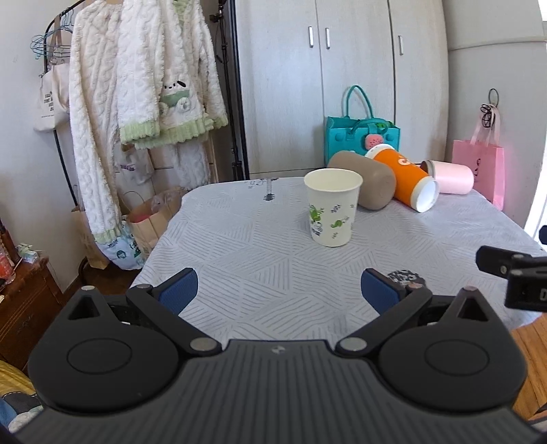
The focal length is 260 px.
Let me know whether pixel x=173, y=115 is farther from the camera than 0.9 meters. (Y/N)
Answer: N
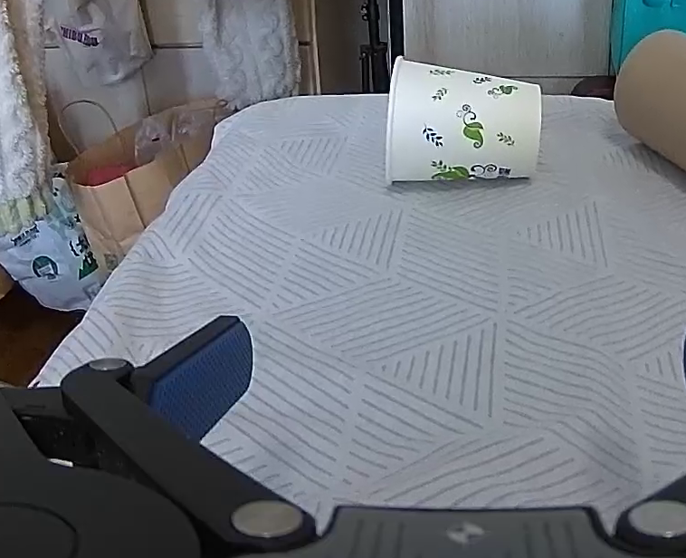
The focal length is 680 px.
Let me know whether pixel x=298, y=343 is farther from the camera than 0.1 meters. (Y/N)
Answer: Y
